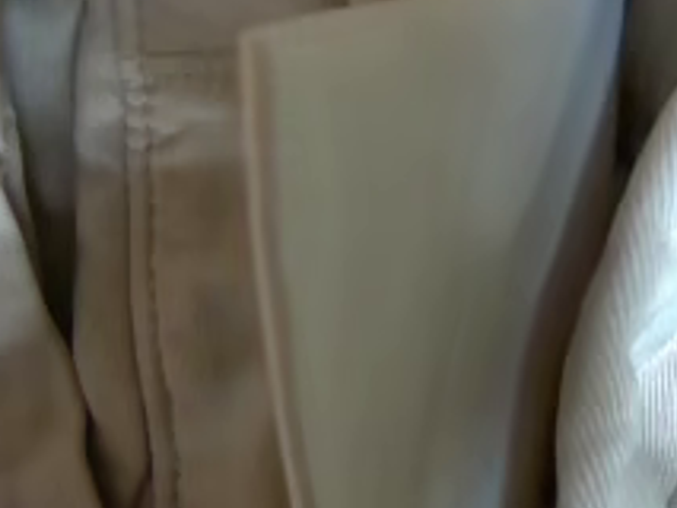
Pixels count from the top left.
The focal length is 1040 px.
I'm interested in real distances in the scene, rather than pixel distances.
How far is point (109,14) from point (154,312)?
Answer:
~2.1 inches
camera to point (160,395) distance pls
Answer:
~8.0 inches
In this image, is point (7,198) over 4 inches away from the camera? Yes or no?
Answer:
Yes
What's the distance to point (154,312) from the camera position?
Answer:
~7.8 inches
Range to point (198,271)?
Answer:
~7.8 inches
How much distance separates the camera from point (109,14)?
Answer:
~7.1 inches
